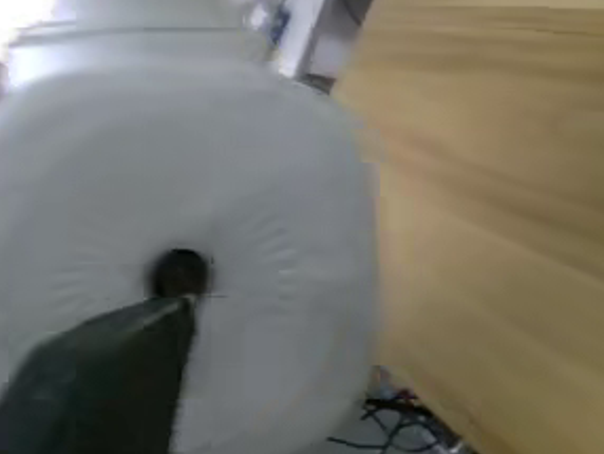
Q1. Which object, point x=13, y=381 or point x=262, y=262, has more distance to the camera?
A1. point x=262, y=262

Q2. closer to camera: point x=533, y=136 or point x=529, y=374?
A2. point x=529, y=374

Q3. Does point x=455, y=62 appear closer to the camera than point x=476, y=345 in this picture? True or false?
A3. false

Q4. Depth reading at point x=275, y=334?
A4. approximately 135 mm

